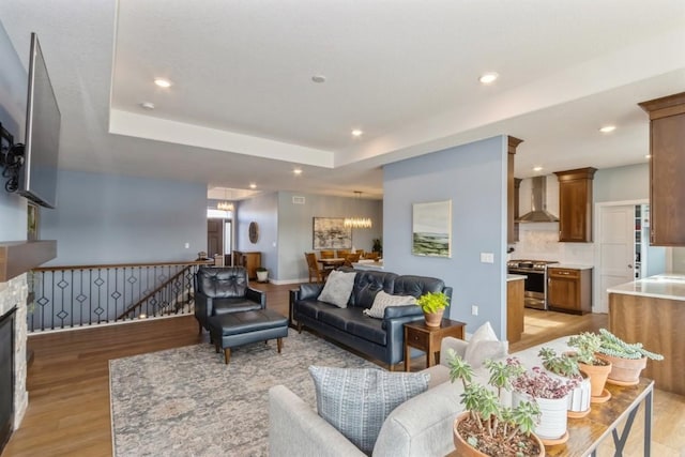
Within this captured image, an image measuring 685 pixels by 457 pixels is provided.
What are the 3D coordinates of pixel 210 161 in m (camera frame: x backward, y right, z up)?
(-5.59, -2.15, 1.09)

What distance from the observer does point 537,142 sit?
4.54 meters

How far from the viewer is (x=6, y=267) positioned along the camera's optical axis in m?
1.68

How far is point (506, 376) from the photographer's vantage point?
1126mm

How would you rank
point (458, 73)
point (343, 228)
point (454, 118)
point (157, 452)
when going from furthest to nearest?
point (343, 228), point (454, 118), point (458, 73), point (157, 452)

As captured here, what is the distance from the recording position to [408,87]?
11.3ft

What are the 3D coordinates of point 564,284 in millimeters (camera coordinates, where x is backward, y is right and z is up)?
(-6328, 4084, -1024)

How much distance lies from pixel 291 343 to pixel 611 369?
3.52 metres

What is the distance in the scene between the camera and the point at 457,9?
2221 mm

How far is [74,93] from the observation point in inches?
119

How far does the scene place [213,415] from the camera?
272 centimetres

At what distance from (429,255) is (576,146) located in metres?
2.50

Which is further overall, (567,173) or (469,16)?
(567,173)

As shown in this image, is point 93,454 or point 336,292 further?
point 336,292

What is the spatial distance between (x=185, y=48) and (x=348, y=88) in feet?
4.89

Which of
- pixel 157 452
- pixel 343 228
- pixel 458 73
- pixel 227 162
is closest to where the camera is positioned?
pixel 157 452

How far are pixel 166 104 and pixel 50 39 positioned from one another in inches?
68.4

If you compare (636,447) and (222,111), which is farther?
(222,111)

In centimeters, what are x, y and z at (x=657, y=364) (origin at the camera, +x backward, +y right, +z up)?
(-326, 299, -129)

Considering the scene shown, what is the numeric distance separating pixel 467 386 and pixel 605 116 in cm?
373

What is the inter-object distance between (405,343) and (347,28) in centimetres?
282

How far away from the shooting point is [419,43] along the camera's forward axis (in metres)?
2.63

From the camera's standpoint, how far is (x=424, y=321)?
11.4 ft
